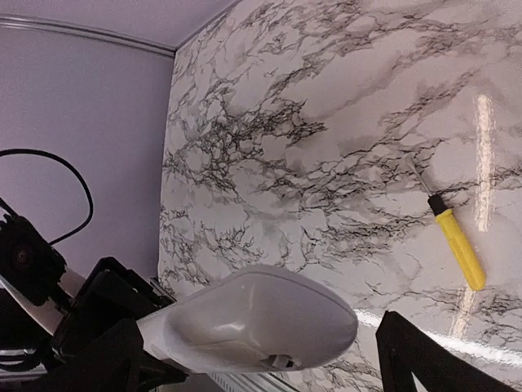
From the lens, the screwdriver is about 7.8 inches away.
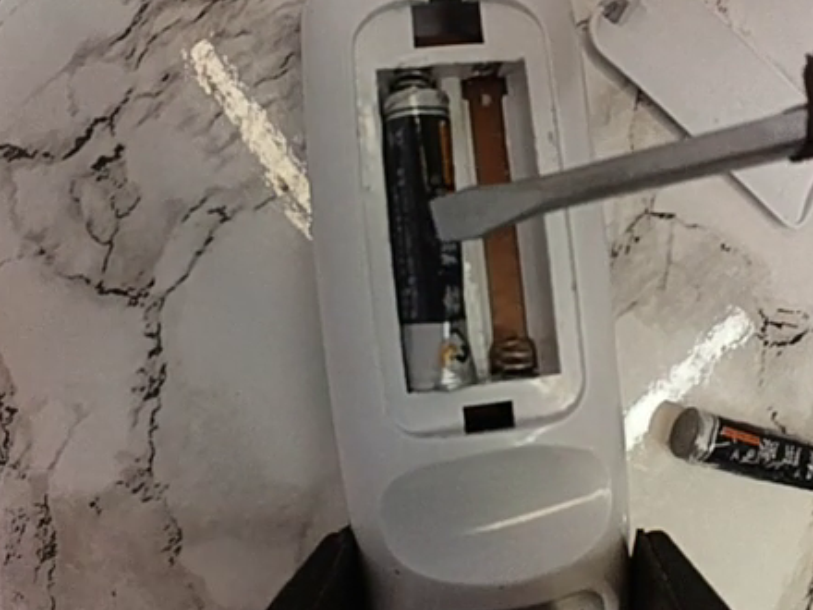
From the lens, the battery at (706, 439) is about 4.0 inches away.
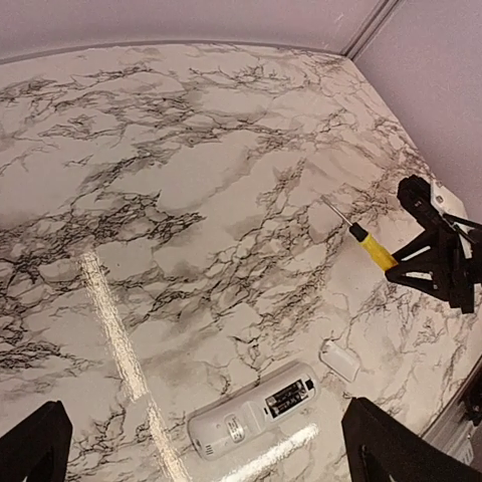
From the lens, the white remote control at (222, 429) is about 10.6 inches away.
